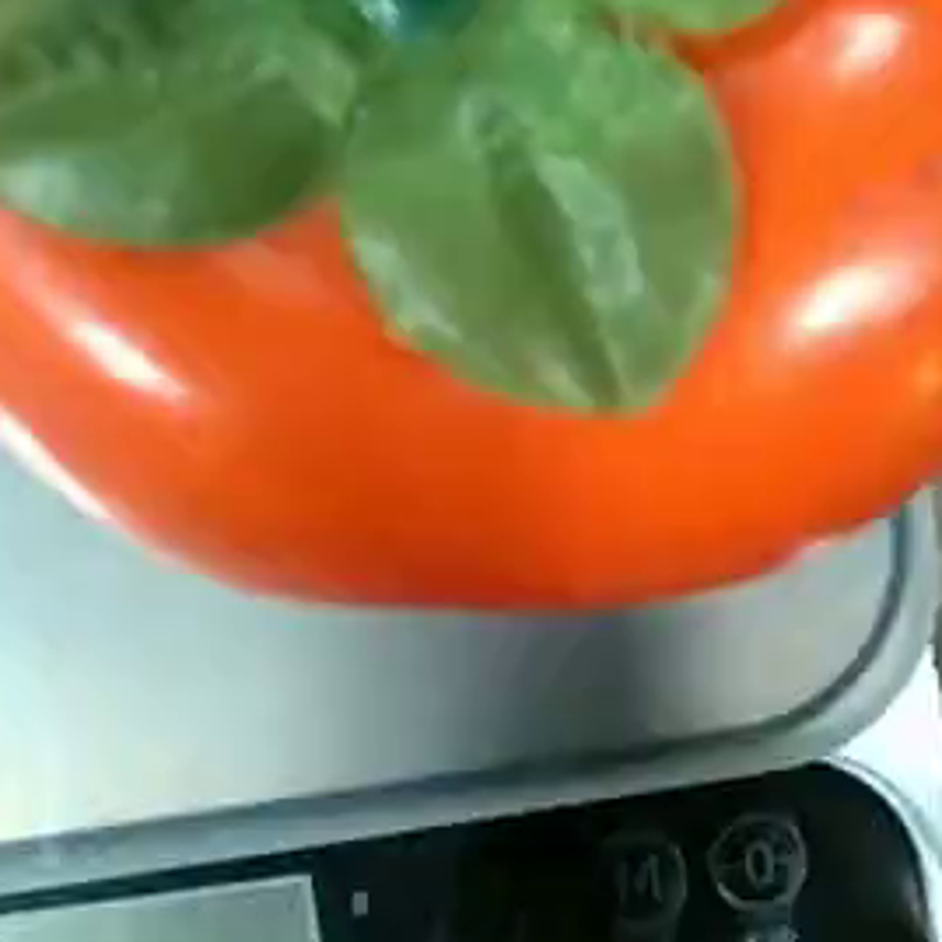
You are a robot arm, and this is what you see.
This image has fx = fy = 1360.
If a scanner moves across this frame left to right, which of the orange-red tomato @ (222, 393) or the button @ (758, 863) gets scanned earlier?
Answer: The orange-red tomato.
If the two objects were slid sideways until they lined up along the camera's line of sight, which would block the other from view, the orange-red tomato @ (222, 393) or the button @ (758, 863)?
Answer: The orange-red tomato.
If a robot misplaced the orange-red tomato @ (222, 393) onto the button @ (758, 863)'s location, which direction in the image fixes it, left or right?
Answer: Left.
